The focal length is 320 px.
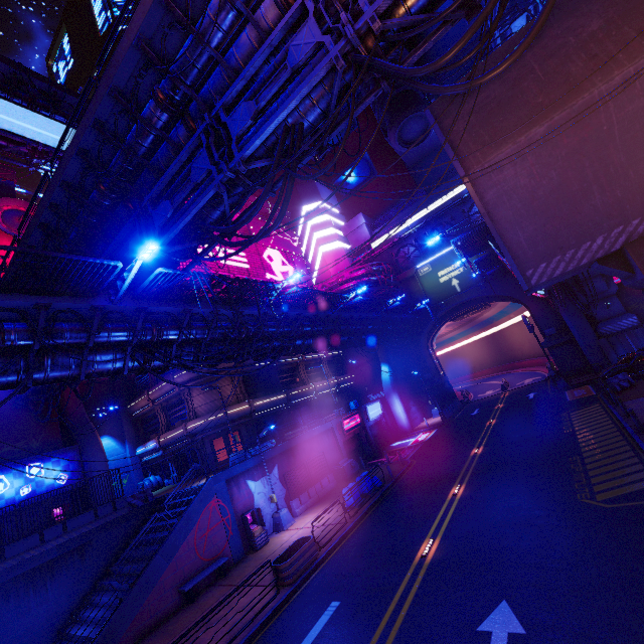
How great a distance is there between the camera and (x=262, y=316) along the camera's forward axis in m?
19.0

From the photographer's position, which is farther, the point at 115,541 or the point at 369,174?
the point at 369,174

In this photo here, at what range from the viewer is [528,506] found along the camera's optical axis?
12.5 m

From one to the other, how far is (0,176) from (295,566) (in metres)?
40.6

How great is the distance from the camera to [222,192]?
1066 centimetres

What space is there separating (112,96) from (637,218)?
17.4m

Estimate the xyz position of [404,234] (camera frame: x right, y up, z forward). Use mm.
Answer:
(11397, 12096, 44750)

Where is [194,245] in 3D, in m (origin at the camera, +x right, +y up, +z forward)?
(-5.11, 3.09, 12.94)

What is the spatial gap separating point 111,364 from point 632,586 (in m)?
17.2

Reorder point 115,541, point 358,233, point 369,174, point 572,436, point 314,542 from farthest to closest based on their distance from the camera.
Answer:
point 369,174 → point 358,233 → point 115,541 → point 572,436 → point 314,542

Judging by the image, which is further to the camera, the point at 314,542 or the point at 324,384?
the point at 324,384

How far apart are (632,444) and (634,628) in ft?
35.3

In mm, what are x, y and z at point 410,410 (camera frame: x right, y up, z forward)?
(10690, -10690, 39094)

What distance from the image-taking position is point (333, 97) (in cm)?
892

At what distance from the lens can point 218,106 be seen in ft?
34.7

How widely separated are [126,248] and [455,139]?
14.3 m

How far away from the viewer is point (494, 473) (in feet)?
55.4

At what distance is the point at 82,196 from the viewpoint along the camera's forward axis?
13828 millimetres

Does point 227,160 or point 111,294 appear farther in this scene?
point 111,294

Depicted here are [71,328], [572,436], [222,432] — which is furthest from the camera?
[222,432]

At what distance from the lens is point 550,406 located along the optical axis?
25.7 metres

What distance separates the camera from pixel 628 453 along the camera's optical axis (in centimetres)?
1367

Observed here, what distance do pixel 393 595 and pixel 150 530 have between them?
15582mm
